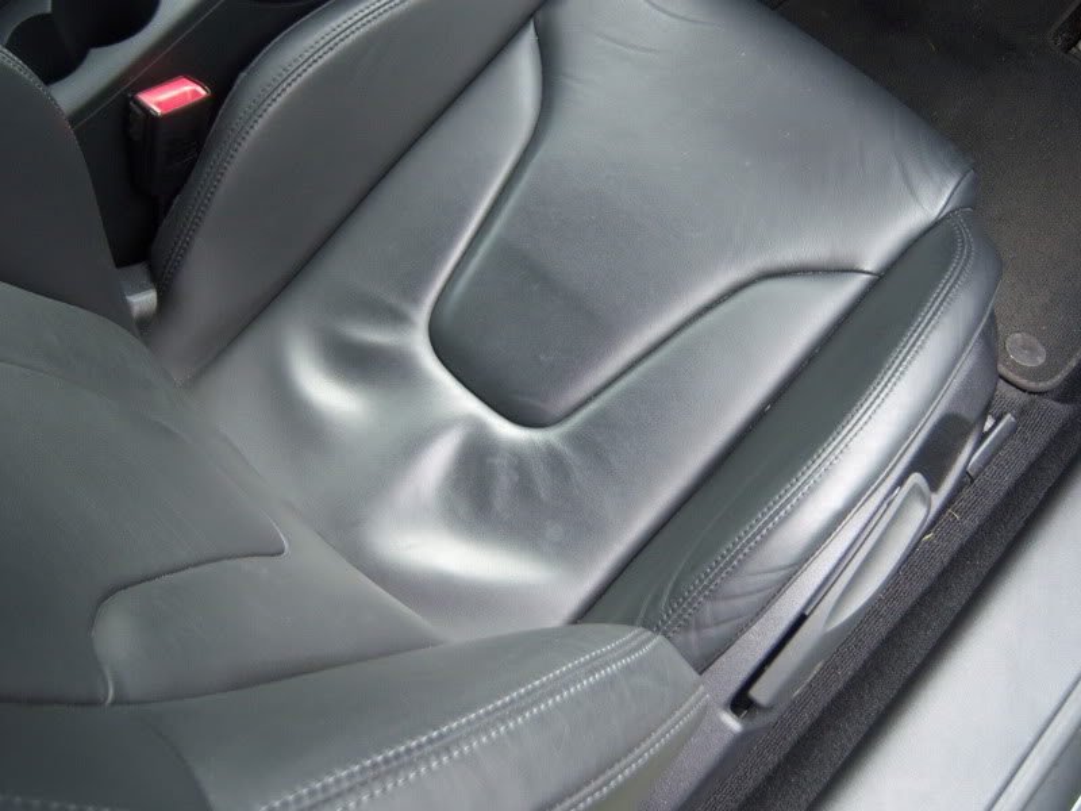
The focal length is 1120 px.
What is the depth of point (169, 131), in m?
0.82
